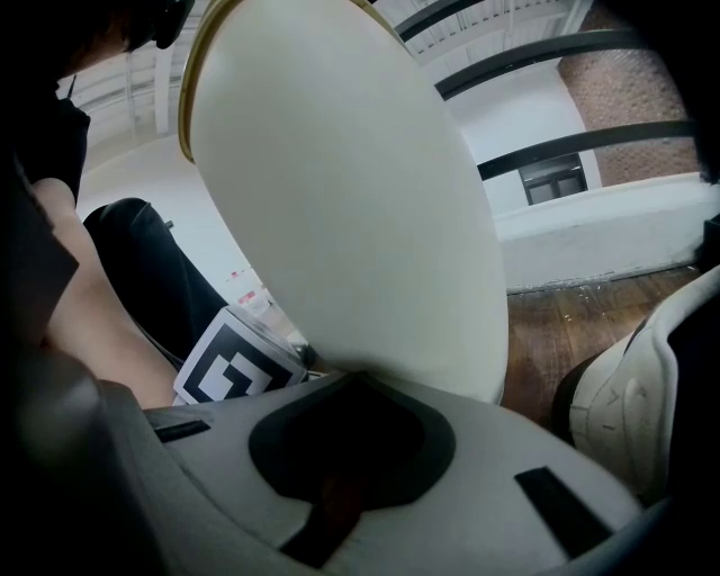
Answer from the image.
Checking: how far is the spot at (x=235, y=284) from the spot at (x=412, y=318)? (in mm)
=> 2186 millimetres
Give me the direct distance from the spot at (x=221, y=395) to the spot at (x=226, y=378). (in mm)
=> 12 millimetres
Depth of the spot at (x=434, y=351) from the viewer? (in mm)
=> 78 millimetres
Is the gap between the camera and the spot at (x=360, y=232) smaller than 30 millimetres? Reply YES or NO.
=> NO
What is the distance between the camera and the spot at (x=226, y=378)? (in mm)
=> 75 millimetres
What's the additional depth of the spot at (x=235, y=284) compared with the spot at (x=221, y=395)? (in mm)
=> 1634 millimetres
